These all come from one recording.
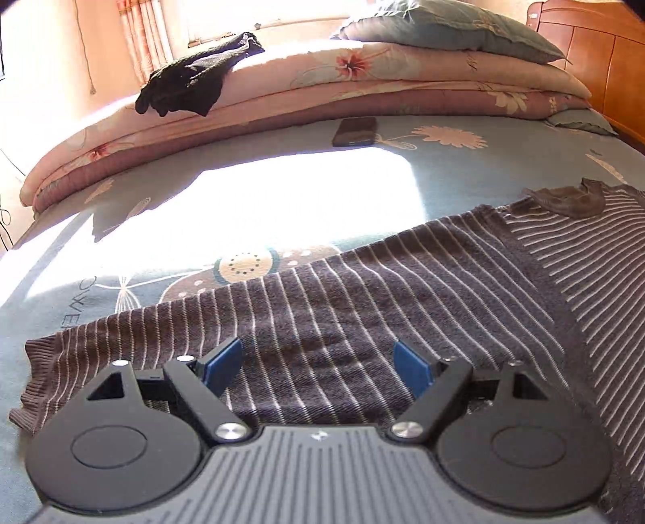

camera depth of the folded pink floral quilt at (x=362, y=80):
59 centimetres
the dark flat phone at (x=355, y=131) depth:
54 centimetres
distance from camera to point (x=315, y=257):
28 centimetres
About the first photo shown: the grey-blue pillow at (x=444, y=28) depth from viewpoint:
47 centimetres
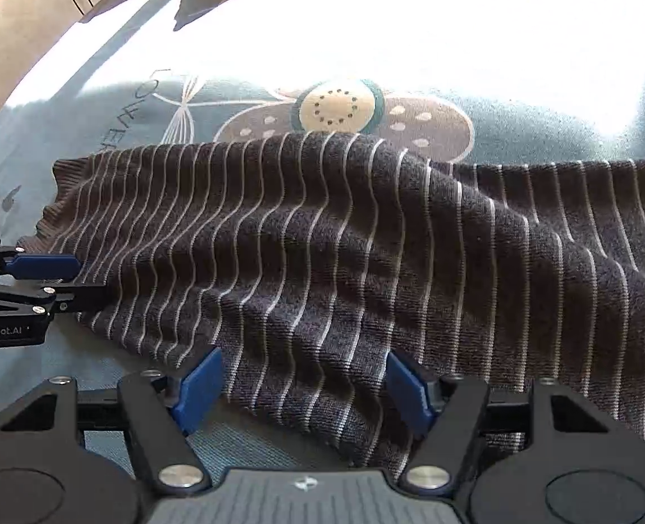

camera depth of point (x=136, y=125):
33 centimetres
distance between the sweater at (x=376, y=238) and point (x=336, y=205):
3 centimetres
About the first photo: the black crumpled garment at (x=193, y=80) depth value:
46 centimetres
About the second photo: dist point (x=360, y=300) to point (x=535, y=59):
20 centimetres
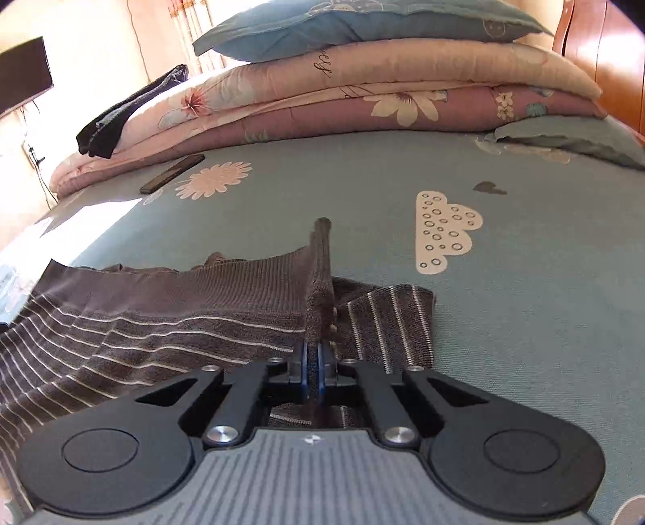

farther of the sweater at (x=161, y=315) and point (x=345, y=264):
Point (x=345, y=264)
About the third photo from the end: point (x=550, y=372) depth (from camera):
15 centimetres
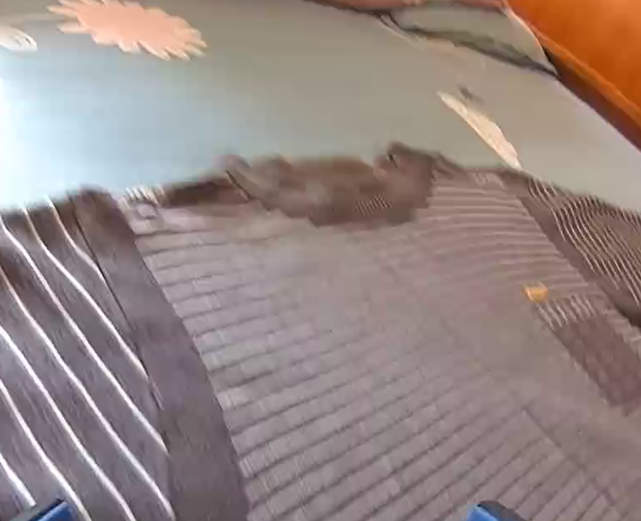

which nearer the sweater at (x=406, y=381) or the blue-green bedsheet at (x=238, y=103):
The sweater
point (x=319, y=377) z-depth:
31 centimetres
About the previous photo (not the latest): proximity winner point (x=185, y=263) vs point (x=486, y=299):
Point (x=486, y=299)
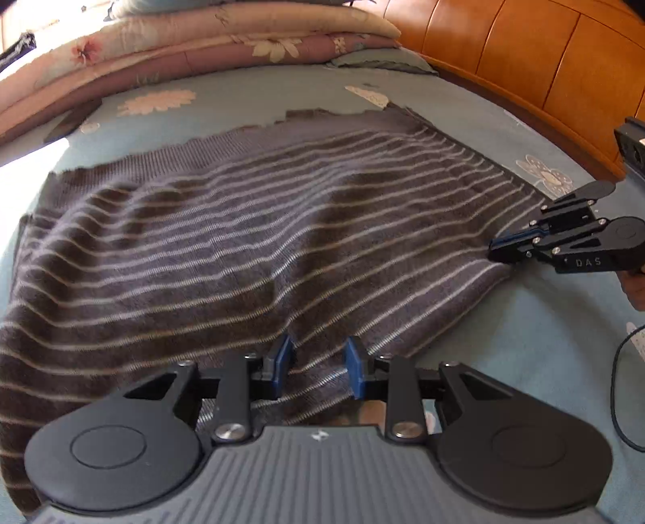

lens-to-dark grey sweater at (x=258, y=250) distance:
20 centimetres
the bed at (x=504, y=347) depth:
17 centimetres
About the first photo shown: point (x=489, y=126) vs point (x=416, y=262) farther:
Point (x=489, y=126)
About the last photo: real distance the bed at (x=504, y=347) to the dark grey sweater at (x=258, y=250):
18 centimetres
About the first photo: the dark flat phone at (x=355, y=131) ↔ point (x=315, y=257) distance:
38 centimetres
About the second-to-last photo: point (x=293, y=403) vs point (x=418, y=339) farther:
Point (x=418, y=339)
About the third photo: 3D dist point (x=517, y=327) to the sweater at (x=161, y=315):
26 centimetres
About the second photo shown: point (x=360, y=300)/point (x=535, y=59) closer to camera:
Point (x=360, y=300)
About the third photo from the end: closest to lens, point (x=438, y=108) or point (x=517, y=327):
Point (x=517, y=327)
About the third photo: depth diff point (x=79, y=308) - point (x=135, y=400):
21 centimetres
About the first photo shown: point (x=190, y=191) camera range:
43 centimetres
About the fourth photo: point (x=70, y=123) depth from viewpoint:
39 centimetres
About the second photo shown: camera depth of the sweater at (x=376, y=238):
20 centimetres
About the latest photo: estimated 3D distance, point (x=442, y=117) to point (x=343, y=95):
19 centimetres
